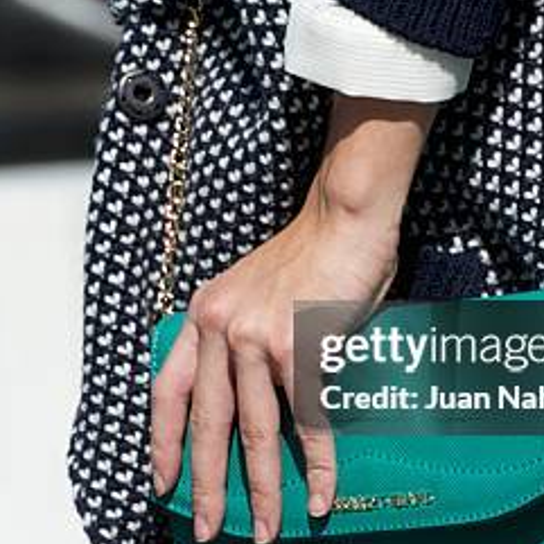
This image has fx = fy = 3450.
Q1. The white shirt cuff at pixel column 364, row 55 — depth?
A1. 1.42 m.

